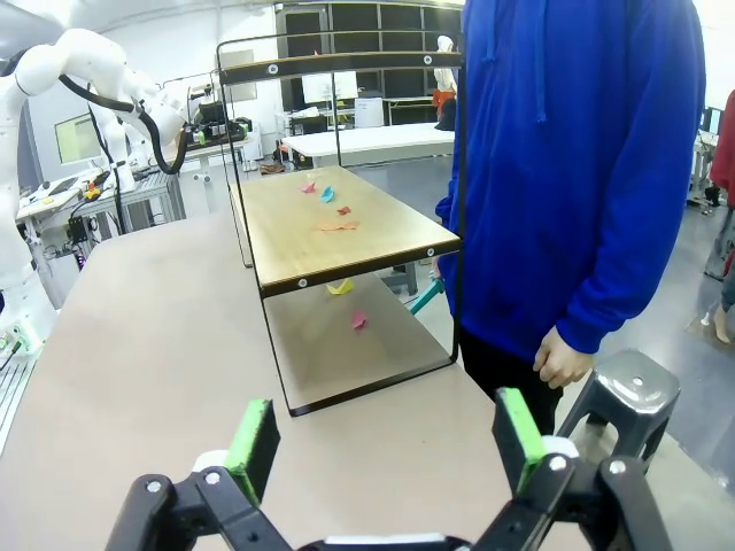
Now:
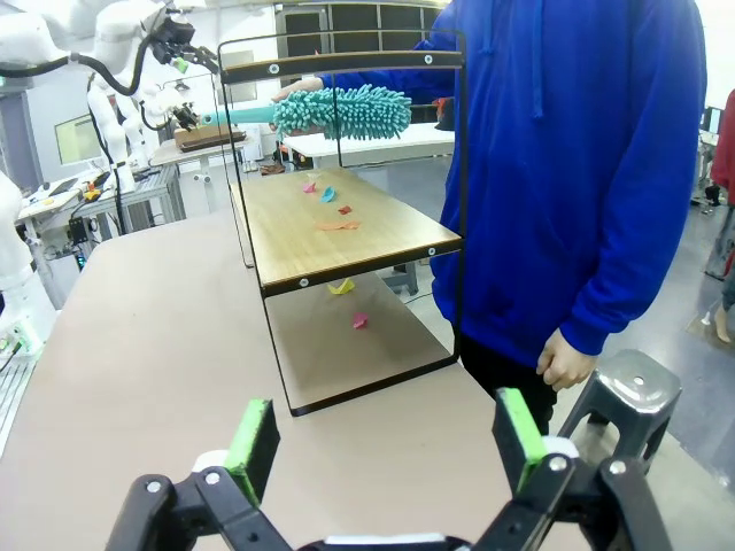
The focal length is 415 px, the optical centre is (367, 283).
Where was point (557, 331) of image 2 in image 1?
[553, 329]
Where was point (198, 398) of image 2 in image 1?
[197, 398]
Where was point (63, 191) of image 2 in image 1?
[63, 190]
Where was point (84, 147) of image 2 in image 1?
[84, 146]
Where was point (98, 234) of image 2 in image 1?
[97, 234]
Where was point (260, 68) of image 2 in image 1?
[259, 68]
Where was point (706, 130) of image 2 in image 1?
[706, 130]
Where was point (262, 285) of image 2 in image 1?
[261, 285]
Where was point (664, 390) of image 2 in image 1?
[663, 391]
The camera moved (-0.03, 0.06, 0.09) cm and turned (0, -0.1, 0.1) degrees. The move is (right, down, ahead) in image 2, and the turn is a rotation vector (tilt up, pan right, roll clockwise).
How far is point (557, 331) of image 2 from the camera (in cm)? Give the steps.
Match in image 1: (553, 329)
Lens distortion: too large to triangulate
Depth by eye ≈ 60.3 cm
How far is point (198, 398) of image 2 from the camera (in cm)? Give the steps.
Match in image 1: (197, 398)
Lens distortion: too large to triangulate
Depth by eye ≈ 45.6 cm
